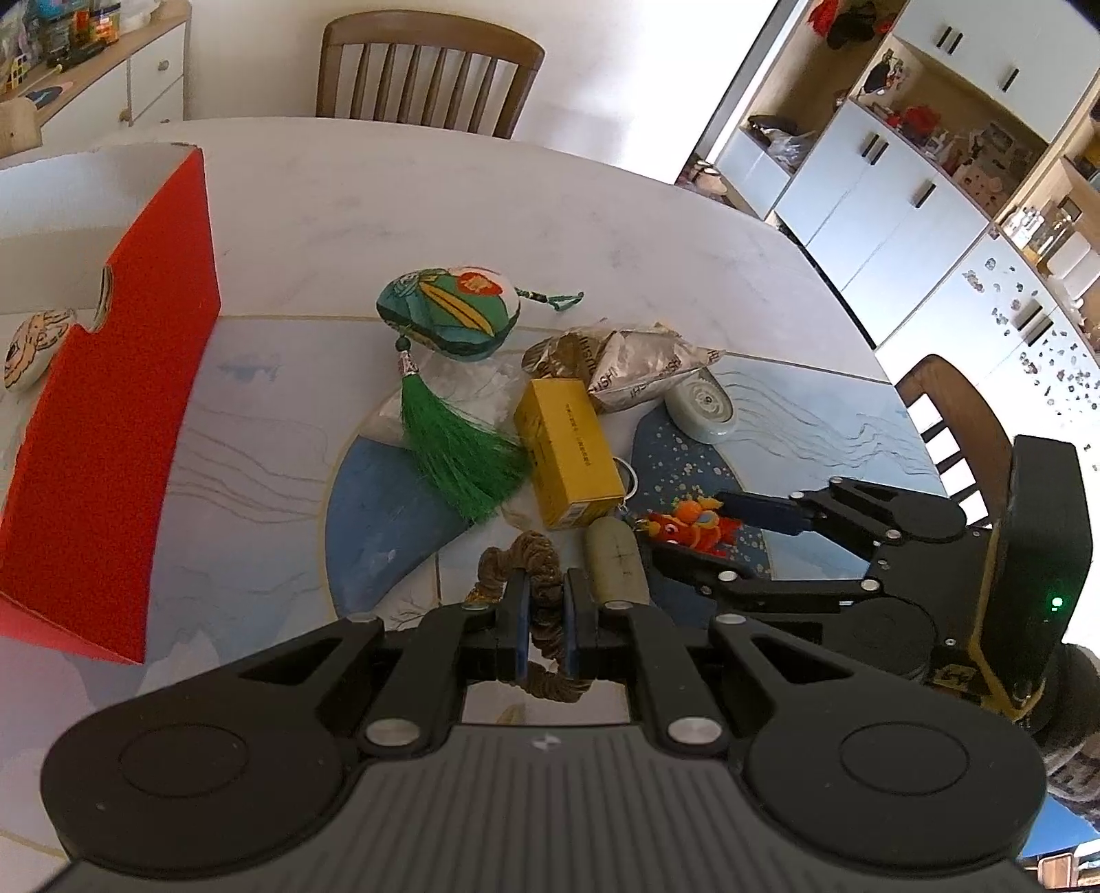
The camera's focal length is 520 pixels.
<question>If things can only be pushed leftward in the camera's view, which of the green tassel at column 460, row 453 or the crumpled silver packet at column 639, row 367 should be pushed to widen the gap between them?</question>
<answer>The green tassel.</answer>
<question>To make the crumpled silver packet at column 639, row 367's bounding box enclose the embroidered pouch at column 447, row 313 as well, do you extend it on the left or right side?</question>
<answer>Left.</answer>
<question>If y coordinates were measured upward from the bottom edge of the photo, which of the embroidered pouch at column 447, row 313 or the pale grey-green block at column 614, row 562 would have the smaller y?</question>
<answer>The pale grey-green block.</answer>
